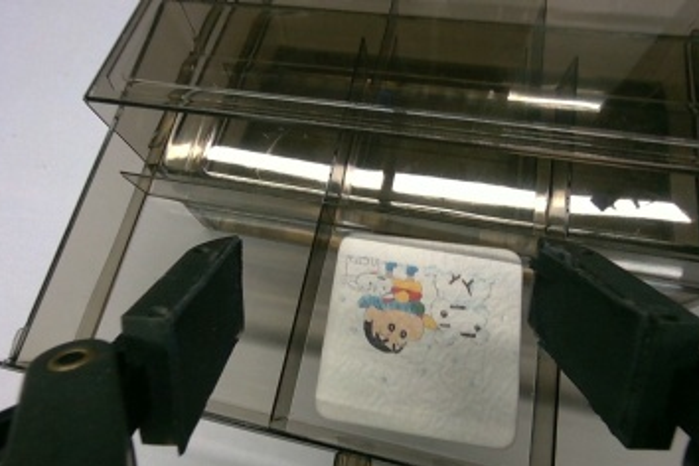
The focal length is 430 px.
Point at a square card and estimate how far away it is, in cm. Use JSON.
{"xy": [417, 376], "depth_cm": 12.4}
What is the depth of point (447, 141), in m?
0.119
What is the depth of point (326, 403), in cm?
12.1
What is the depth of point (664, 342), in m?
0.062
